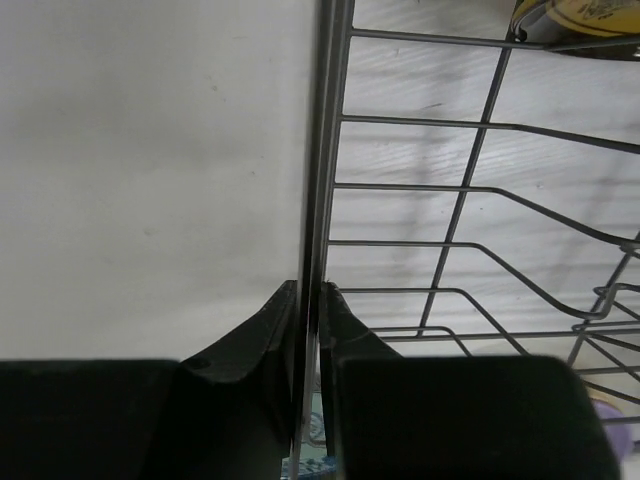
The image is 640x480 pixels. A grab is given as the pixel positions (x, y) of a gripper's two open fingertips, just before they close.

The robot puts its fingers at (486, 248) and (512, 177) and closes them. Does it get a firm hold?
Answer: No

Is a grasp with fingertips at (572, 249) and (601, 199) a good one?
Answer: Yes

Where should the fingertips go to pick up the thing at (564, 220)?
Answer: [[549, 236], [581, 198]]

